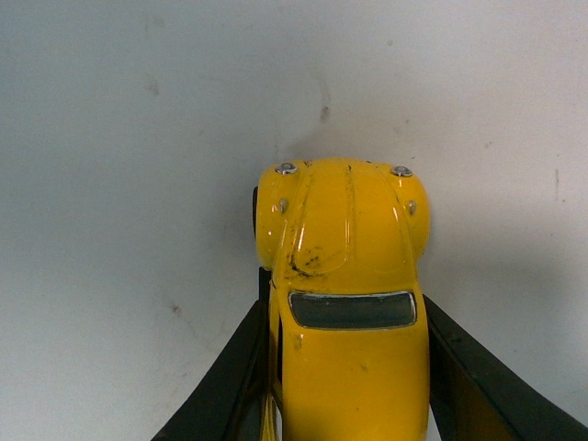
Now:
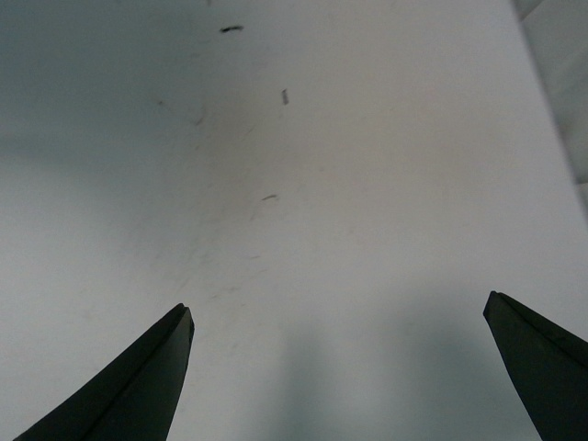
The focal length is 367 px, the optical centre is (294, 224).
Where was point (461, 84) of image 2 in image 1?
out of view
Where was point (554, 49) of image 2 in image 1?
out of view
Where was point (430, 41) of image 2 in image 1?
out of view
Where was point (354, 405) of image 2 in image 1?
out of view
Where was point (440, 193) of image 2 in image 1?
out of view
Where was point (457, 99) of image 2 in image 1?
out of view
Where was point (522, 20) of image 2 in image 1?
out of view
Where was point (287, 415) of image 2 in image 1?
out of view
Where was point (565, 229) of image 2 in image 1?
out of view
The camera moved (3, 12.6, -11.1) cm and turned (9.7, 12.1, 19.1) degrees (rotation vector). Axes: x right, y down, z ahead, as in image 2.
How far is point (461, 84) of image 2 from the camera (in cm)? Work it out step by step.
Same point in image 1: out of view, so can't triangulate
Depth by eye ≈ 29.2 cm
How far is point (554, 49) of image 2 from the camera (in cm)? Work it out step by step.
Same point in image 1: out of view, so can't triangulate
Depth by eye ≈ 27.2 cm
